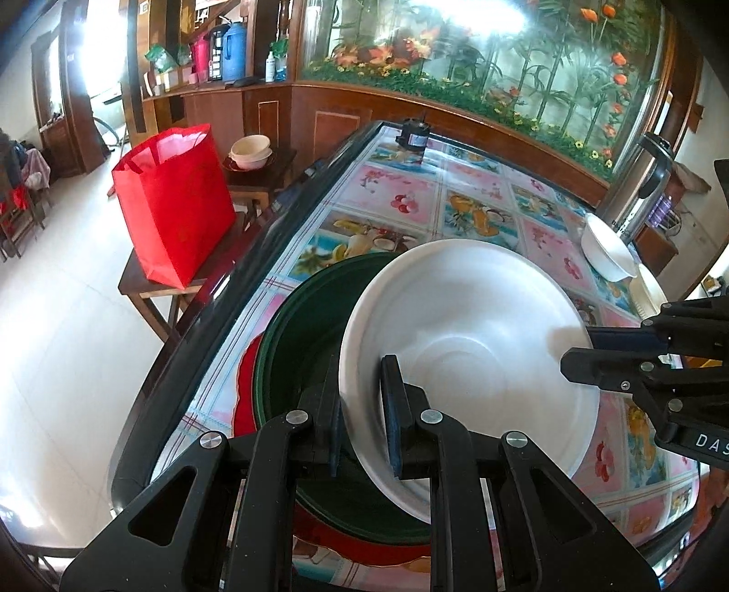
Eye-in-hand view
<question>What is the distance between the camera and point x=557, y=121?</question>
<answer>91.5 cm</answer>
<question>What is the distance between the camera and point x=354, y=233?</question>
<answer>31.8 cm</answer>
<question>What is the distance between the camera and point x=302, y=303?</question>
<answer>15.3 cm</answer>
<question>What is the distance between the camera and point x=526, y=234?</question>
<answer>38.3 cm</answer>
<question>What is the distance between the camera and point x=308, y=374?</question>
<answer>15.2 cm</answer>
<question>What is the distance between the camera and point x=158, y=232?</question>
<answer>41.4 cm</answer>
